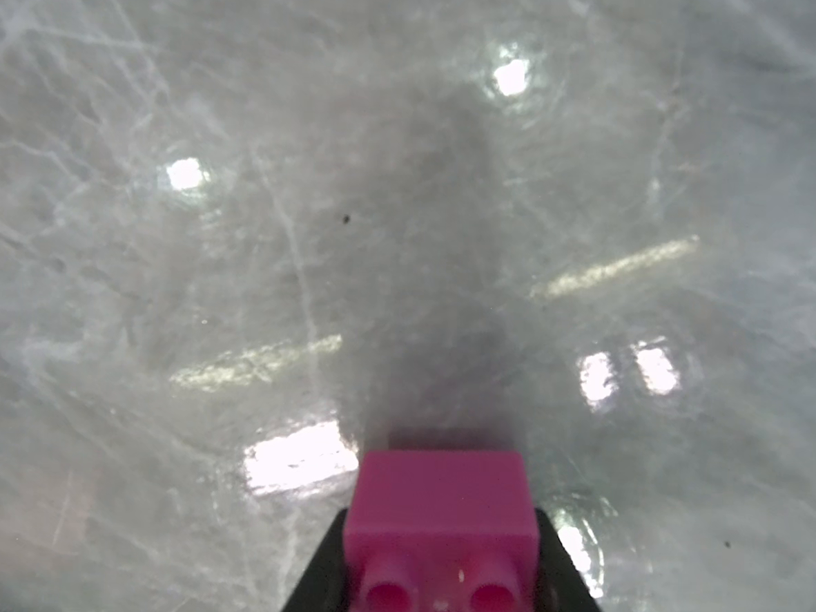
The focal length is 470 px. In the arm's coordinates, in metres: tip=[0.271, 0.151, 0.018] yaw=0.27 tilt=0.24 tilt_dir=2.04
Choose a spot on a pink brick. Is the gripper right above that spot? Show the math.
Pink brick: at (440, 508)
Where the gripper would land: (445, 533)
Error right in the image ≈ -0.001 m
Error up in the image ≈ 0.016 m
Image right, in the arm's axes = (cos(yaw), sin(yaw)) = (cos(0.27), sin(0.27)) = (0.964, 0.267)
Image up, in the arm's axes = (-sin(yaw), cos(yaw)) = (-0.267, 0.964)
Move = error right * image right + error up * image up = -0.001 * (0.964, 0.267) + 0.016 * (-0.267, 0.964) = (-0.005, 0.015) m
New position = tip + move = (0.271, 0.151) + (-0.005, 0.015) = (0.266, 0.166) m
Length of the move = sqrt((-0.005)^2 + 0.015^2) = 0.016 m
Lined up (within 0.02 m)? 0.016 < 0.02, so yes
